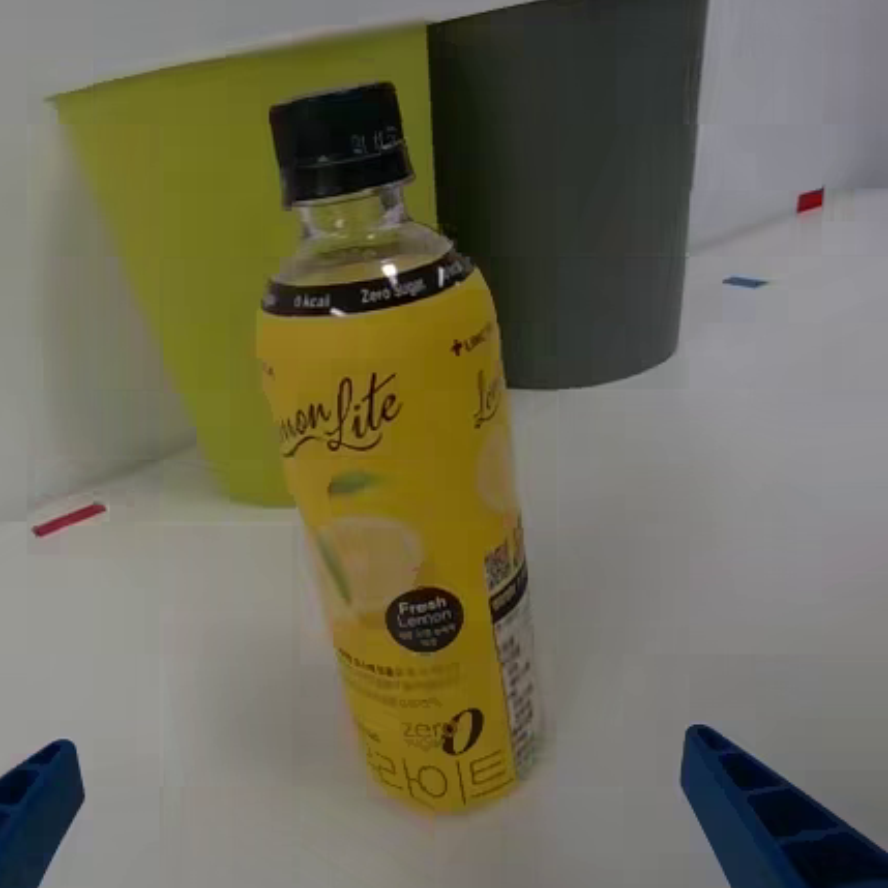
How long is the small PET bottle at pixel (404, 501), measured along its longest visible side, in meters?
0.20 meters.

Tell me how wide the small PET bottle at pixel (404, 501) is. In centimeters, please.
6 centimeters.

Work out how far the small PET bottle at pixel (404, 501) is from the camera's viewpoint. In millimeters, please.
202 millimeters.

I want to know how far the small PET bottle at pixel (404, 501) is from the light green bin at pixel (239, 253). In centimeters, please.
24 centimeters.

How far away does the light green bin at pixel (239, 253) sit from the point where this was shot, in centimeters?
39 centimeters.

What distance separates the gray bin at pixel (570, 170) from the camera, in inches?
19 inches.

